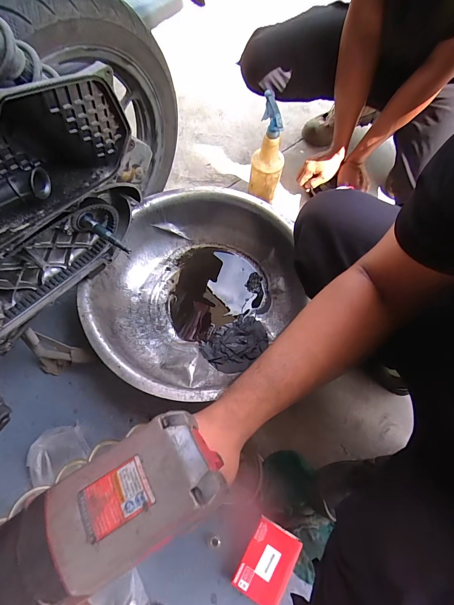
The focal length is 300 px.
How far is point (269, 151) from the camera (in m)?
0.726
